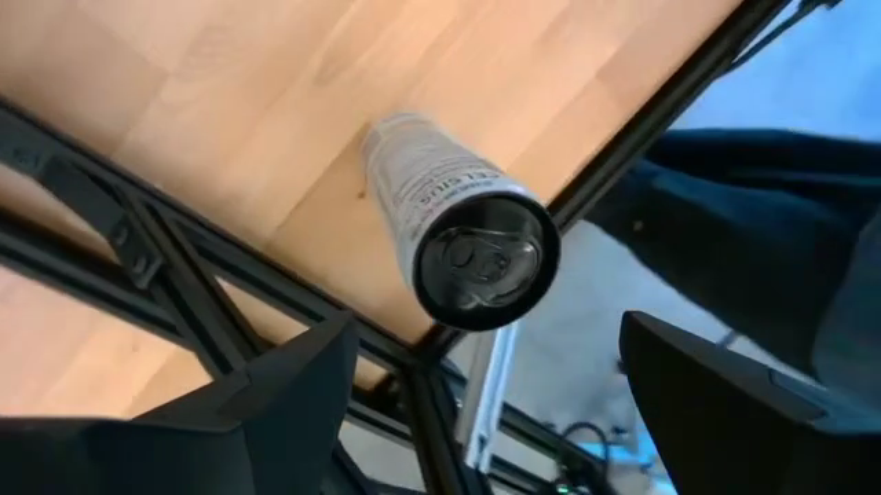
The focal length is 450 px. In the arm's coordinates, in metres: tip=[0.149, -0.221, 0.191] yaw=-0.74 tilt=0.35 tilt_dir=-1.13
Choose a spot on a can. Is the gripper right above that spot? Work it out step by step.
Can: at (472, 227)
Where the gripper would land: (427, 245)
Error right in the picture ≈ 0.015 m
Error up in the picture ≈ 0.004 m
Picture right, in the arm's axes = (cos(yaw), sin(yaw)) = (cos(-0.74), sin(-0.74)) = (0.738, -0.674)
Picture up, in the arm's axes = (-sin(yaw), cos(yaw)) = (0.674, 0.738)
Move = error right × picture right + error up × picture up = 0.015 × (0.738, -0.674) + 0.004 × (0.674, 0.738) = (0.014, -0.007) m
New position = tip + move = (0.149, -0.221) + (0.014, -0.007) = (0.163, -0.228) m
Distance to move = √(0.014² + (-0.007)²) = 0.016 m
Lined up (within 0.02 m)? 0.016 < 0.02, so yes
